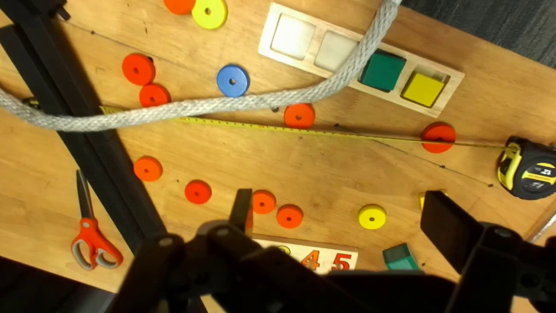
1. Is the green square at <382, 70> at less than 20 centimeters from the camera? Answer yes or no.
no
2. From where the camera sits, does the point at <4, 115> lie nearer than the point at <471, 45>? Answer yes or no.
no
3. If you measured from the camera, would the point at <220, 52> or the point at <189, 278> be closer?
the point at <189, 278>
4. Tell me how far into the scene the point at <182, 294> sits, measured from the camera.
11.1 centimeters
